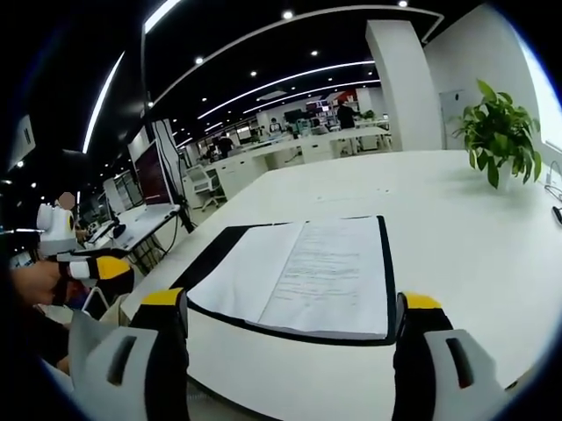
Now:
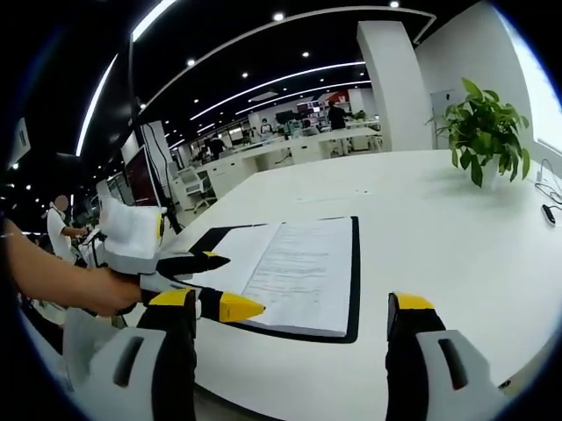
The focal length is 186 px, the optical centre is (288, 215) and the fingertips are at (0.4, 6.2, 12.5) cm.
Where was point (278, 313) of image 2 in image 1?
[315, 318]
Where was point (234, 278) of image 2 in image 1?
[261, 280]
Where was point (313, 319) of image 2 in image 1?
[353, 323]
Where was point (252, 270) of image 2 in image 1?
[279, 272]
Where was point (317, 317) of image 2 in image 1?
[358, 321]
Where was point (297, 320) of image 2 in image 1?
[337, 325]
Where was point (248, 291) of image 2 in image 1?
[278, 295]
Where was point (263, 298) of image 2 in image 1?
[296, 302]
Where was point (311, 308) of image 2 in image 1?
[349, 311]
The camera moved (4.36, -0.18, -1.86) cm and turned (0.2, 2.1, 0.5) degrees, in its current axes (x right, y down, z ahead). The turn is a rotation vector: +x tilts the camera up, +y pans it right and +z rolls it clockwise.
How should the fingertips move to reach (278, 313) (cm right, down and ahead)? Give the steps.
Match in image 1: (315, 318)
Lens distortion: too large to triangulate
Depth: about 24.7 cm
Right of the camera: about -1.4 cm
Down from the camera: about 14.6 cm
Offset = (right, down, depth) - fingertips = (-1.4, 14.6, 24.7) - (0.4, 6.2, 12.5) = (-1.8, 8.4, 12.2) cm
Would the fingertips close on that exact spot? no
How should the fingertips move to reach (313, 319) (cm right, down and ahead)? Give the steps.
Match in image 1: (353, 323)
Lens distortion: too large to triangulate
Depth: about 22.3 cm
Right of the camera: about 3.4 cm
Down from the camera: about 14.3 cm
Offset = (right, down, depth) - fingertips = (3.4, 14.3, 22.3) - (0.4, 6.2, 12.5) = (3.0, 8.1, 9.8) cm
Would the fingertips close on that exact spot? no
